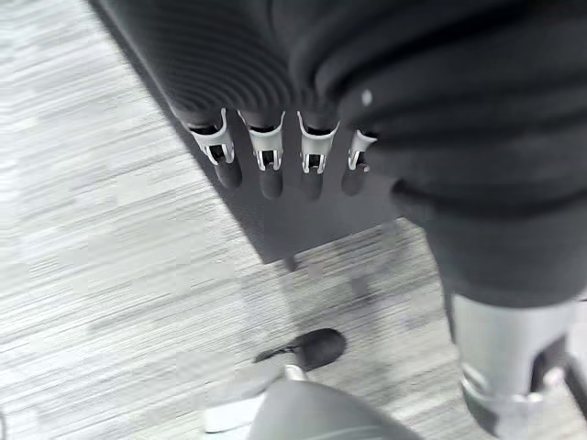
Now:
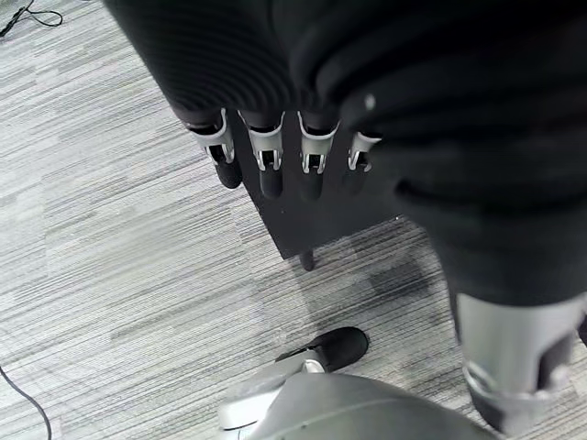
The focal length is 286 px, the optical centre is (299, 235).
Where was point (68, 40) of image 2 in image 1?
[50, 15]
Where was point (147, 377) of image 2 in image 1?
[123, 370]
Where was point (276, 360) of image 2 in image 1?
[256, 360]
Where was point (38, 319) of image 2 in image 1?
[11, 308]
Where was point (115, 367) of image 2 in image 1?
[91, 360]
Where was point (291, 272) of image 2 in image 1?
[273, 272]
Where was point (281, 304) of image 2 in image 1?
[262, 303]
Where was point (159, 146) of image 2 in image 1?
[143, 134]
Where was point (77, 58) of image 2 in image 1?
[59, 35]
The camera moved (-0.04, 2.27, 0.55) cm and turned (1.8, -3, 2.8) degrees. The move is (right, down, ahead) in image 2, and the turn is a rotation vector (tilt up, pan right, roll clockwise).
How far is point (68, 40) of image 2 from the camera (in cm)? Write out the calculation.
Same point in image 1: (50, 15)
Lens distortion: small
With the camera's turn undone = (50, 15) rotated by (-1.8, 3, -2.8) degrees = (71, 49)
Shift in y = 49 - 40 = 9 px, too small to triangulate
Depth ≈ 99.7 cm
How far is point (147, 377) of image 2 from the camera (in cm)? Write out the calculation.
Same point in image 1: (123, 370)
Lens distortion: small
With the camera's turn undone = (123, 370) rotated by (-1.8, 3, -2.8) degrees = (147, 385)
Shift in y = 385 - 377 = 8 px, too small to triangulate
Depth ≈ 59.1 cm
